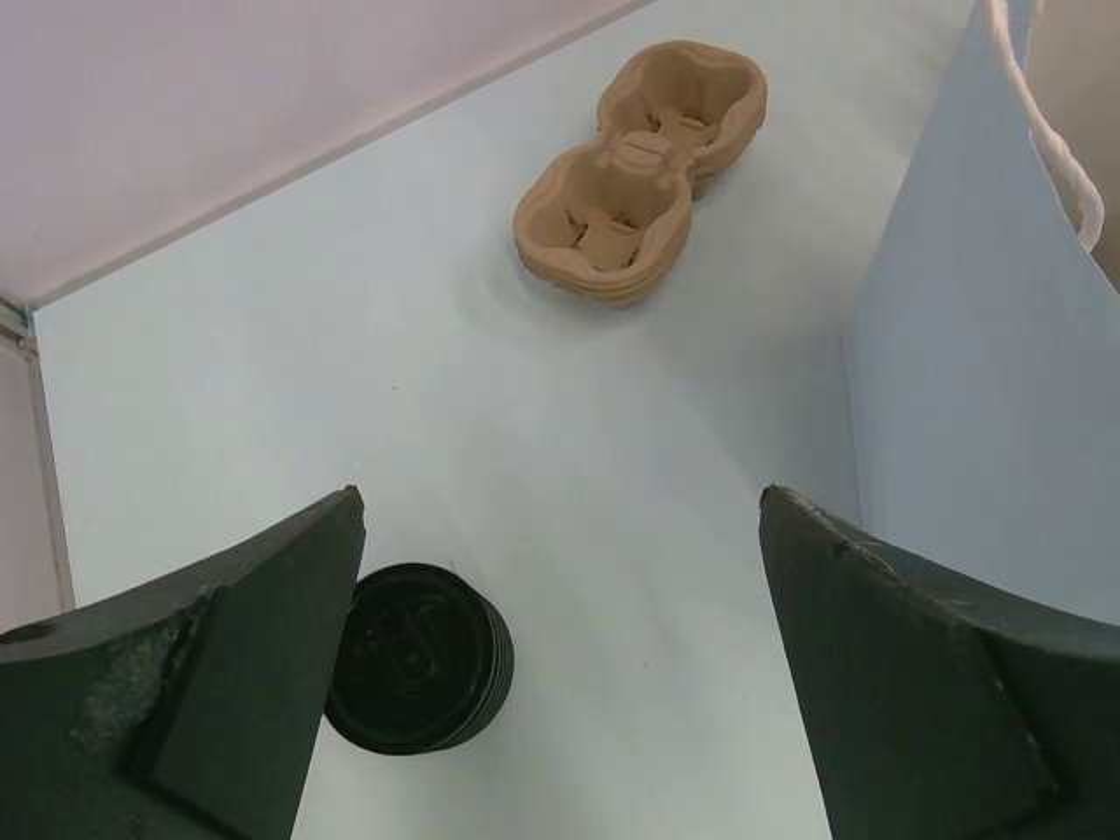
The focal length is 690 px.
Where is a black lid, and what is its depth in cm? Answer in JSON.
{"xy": [422, 681], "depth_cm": 33.5}
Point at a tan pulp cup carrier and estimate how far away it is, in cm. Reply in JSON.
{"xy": [604, 223], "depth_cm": 48.4}
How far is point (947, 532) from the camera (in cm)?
24.7
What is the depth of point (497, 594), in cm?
41.0
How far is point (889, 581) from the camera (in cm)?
9.2
